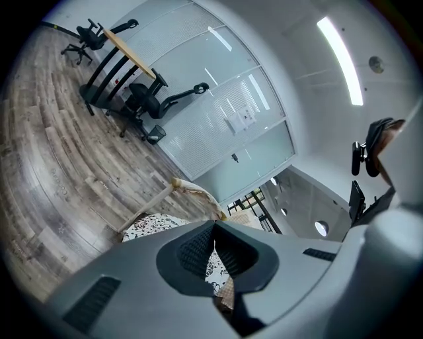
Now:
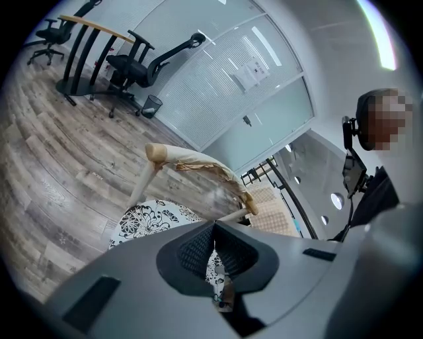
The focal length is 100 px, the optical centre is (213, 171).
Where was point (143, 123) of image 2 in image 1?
[147, 148]
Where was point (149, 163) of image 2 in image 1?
[170, 186]
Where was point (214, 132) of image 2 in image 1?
[206, 165]
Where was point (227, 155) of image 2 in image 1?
[216, 187]
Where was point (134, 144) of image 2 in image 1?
[137, 165]
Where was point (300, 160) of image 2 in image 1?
[285, 193]
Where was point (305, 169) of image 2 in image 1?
[291, 201]
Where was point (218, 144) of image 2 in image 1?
[208, 176]
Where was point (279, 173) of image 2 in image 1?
[262, 205]
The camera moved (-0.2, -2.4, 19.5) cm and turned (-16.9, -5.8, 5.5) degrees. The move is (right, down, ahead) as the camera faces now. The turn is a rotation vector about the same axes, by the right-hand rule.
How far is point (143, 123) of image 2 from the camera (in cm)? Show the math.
In image 1: (147, 148)
Lens distortion: too large to triangulate
Depth by eye ≈ 107.1 cm
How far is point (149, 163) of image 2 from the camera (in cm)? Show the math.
In image 1: (170, 186)
Lens distortion: too large to triangulate
Depth by eye ≈ 16.1 cm
